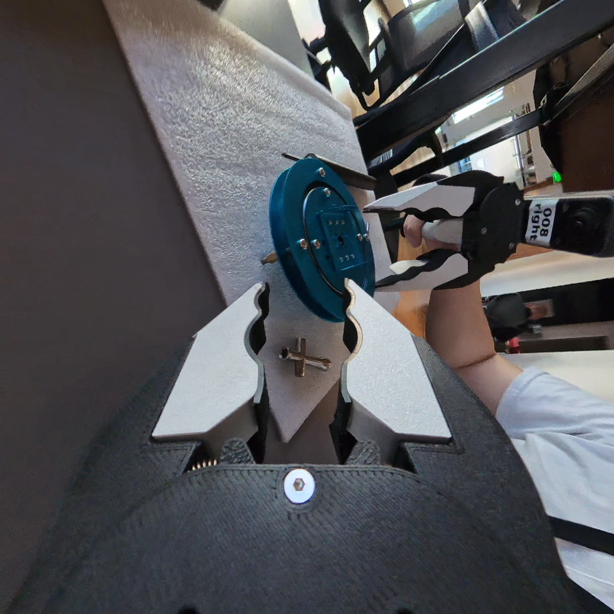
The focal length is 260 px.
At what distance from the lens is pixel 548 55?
1.443 ft

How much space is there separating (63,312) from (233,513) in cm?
9.6

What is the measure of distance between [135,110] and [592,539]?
43.8cm

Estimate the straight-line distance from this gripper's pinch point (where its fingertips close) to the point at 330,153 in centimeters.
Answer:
20.0

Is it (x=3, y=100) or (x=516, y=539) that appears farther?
(x=3, y=100)

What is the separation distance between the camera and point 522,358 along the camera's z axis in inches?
129.62

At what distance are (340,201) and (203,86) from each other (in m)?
0.113

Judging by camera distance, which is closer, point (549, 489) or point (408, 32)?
point (549, 489)

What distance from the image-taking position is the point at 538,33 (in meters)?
0.433

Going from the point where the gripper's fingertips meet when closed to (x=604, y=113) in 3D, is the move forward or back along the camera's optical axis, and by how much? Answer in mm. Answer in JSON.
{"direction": "forward", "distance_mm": 593}

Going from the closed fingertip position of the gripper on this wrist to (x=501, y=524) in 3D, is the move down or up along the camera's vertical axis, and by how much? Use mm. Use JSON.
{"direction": "down", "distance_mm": 55}

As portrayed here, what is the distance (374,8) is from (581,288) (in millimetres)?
5571

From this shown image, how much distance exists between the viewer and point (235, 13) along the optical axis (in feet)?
0.662

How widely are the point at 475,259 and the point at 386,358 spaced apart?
223 millimetres

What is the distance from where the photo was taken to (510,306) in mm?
3151

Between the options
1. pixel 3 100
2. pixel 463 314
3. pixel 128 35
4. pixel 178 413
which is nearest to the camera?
pixel 178 413

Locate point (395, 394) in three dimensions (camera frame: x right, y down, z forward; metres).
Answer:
(0.025, 0.025, 0.072)

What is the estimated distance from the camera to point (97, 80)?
0.116 m

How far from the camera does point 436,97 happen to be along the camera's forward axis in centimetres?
53.0

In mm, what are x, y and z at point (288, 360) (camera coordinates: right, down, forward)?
(-13, 37, 177)

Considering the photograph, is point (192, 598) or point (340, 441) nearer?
point (192, 598)

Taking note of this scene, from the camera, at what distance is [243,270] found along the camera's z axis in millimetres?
161

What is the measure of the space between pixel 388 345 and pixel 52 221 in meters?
0.131

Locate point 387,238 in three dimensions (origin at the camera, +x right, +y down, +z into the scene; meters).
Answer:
(0.341, -0.292, 1.091)

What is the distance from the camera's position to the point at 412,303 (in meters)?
2.826

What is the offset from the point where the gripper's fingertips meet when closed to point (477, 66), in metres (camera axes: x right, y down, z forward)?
(0.322, -0.437, 0.331)

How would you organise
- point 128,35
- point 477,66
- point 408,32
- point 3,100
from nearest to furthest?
point 3,100
point 128,35
point 477,66
point 408,32
